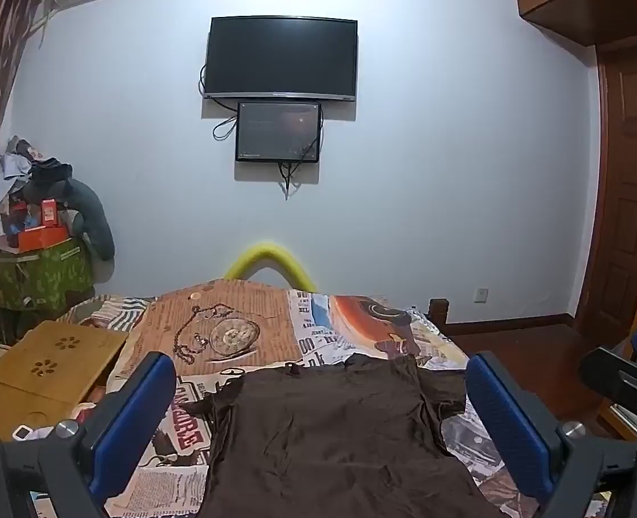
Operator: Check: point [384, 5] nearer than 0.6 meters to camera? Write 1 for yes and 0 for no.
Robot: 0
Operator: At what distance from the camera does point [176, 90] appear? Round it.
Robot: 1.4 meters.
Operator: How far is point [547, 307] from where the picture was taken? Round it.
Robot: 2.0 meters.
